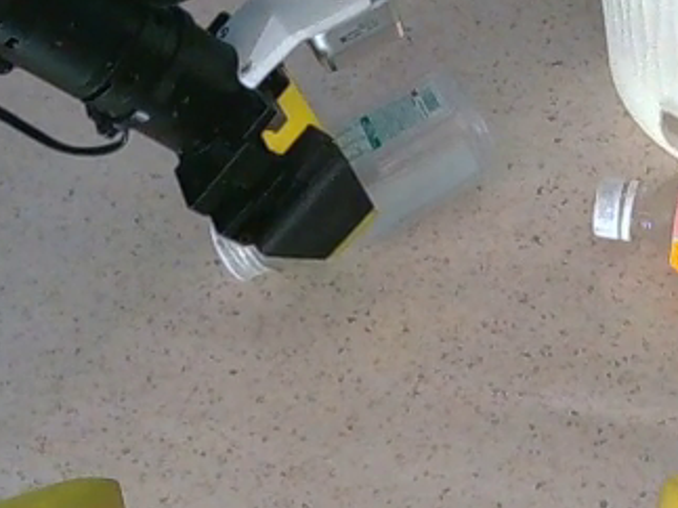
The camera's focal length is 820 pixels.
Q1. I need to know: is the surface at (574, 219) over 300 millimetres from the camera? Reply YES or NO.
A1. YES

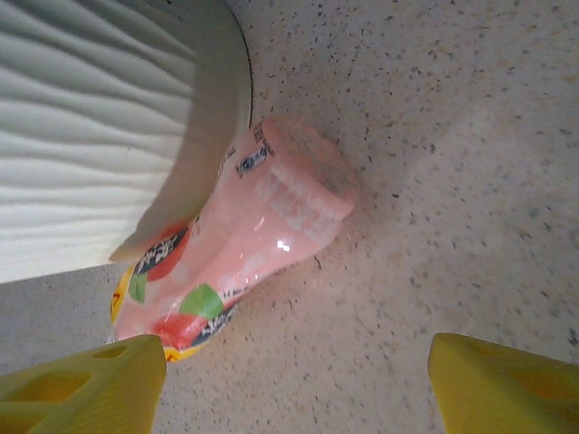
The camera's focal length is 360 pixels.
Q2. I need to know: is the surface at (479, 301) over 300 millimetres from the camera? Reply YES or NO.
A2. NO

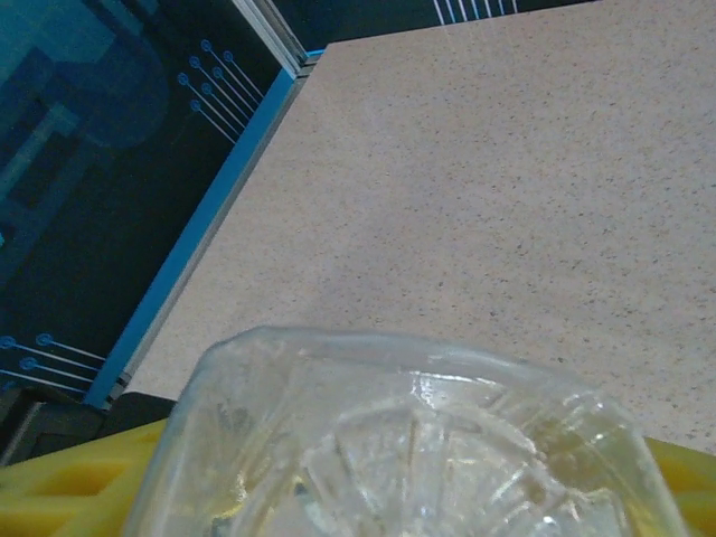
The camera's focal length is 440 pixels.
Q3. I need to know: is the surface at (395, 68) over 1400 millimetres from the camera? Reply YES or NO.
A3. NO

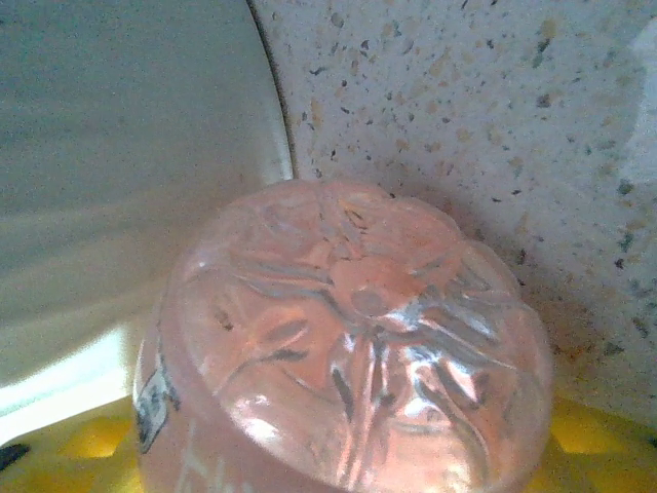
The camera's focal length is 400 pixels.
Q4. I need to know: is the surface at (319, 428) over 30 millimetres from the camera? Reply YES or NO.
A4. YES

